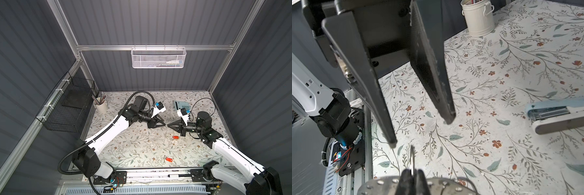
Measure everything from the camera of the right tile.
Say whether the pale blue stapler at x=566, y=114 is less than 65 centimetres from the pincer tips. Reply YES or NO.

YES

